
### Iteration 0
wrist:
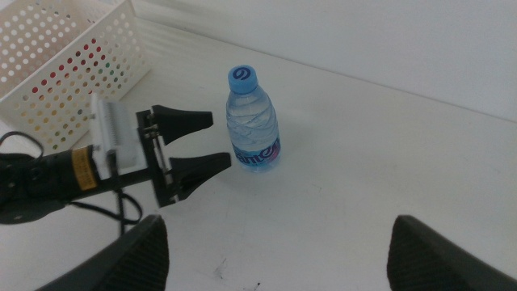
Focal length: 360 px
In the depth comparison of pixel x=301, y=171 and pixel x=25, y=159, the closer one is pixel x=25, y=159.

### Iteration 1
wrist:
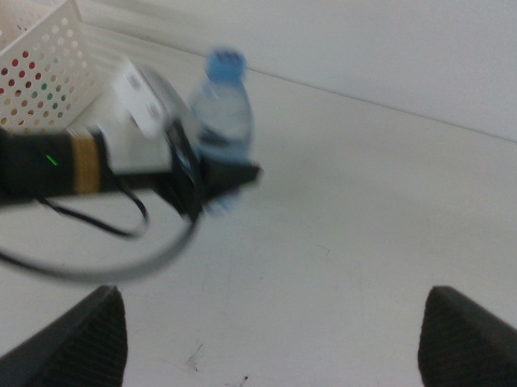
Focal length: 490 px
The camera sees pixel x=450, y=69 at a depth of 0.54 m.
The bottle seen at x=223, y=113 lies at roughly 0.41 m from the camera.
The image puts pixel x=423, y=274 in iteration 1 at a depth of 0.49 m.
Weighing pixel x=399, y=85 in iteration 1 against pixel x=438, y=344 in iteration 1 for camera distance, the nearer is pixel x=438, y=344 in iteration 1.
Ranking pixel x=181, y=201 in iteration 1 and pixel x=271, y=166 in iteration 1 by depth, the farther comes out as pixel x=271, y=166 in iteration 1.
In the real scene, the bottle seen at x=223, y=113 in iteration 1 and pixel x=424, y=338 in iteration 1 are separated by 0.31 m, point to point.
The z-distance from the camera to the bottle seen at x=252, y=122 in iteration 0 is 0.43 m.
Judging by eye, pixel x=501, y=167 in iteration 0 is 0.50 m from the camera.
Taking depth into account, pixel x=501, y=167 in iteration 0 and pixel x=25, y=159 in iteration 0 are 0.59 m apart.
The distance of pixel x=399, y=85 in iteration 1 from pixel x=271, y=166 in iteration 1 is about 0.18 m.
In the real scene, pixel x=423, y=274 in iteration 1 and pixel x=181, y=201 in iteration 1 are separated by 0.25 m, point to point.
